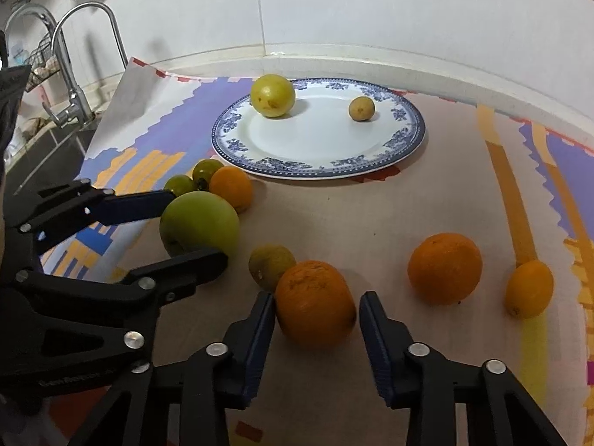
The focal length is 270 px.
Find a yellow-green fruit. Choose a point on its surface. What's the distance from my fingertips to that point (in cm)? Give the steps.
Where the fingertips would meet: at (319, 300), depth ≈ 12.9 cm
Yellow-green fruit: at (268, 261), depth ≈ 13.6 cm
Forward = object depth - fingertip depth = 13.6 - 12.9 = 0.7 cm
Right of the fingertips ≈ -2.6 cm
Down from the fingertips ≈ -1.8 cm
Straight-line distance = √(forward² + right² + down²) = √(0.7² + (-2.6)² + (-1.8)²) = 3.2 cm
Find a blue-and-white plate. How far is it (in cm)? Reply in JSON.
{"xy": [317, 142], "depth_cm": 24.1}
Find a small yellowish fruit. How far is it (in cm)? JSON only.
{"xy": [531, 283], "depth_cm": 11.4}
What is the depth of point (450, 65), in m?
0.272
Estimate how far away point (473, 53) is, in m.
0.247
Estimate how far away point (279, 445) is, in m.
0.094
